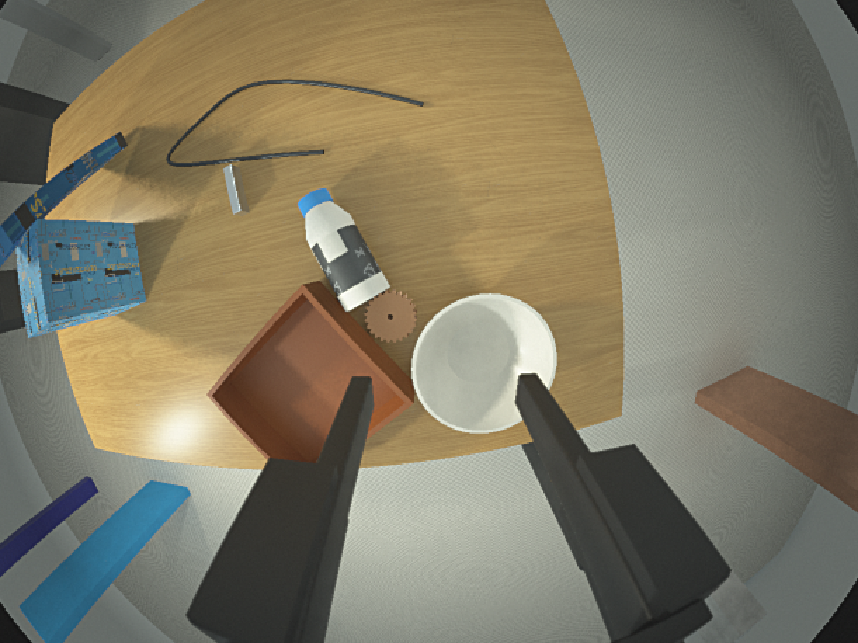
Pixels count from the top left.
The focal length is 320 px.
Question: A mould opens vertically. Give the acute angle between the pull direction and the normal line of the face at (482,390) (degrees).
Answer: Approx. 44 deg

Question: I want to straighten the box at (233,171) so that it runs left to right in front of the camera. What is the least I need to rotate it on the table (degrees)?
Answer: Approx. 72 deg

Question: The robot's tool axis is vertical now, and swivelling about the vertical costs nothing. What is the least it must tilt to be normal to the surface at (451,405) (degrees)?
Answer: Approx. 57 deg

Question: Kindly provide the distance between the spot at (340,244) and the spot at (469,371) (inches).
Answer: Approx. 7 inches

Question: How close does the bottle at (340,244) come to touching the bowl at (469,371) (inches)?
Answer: Approx. 2 inches

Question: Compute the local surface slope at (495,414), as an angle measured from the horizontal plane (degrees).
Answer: Approx. 63 deg

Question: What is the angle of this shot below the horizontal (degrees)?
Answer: Approx. 79 deg

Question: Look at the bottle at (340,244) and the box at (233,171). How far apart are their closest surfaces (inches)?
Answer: Approx. 3 inches

